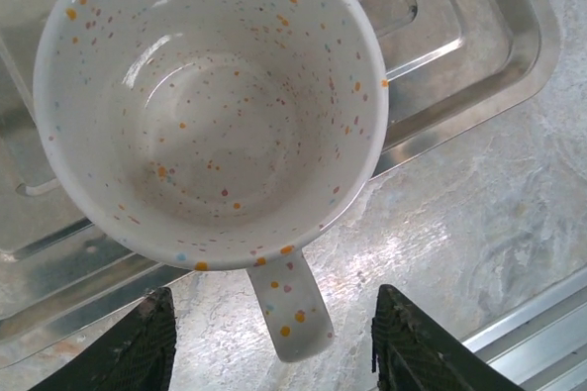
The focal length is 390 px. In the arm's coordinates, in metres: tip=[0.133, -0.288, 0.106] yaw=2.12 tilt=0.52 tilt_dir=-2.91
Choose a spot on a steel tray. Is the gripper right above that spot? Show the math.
Steel tray: pixel (448, 54)
Where the gripper would land: (266, 294)
Error right in the picture ≈ 0.113 m
Error up in the picture ≈ 0.098 m
Picture right, in the arm's axes = (cos(yaw), sin(yaw)) = (cos(2.12), sin(2.12)) = (-0.522, 0.853)
Picture up, in the arm's axes = (-sin(yaw), cos(yaw)) = (-0.853, -0.522)
Move = error right * picture right + error up * picture up = 0.113 * (-0.522, 0.853) + 0.098 * (-0.853, -0.522) = (-0.143, 0.045) m
New position = tip + move = (0.133, -0.288) + (-0.143, 0.045) = (-0.010, -0.243) m
Distance to move = sqrt((-0.143)^2 + 0.045^2) = 0.150 m
Lined up (within 0.02 m)? 0.150 >= 0.02, so no
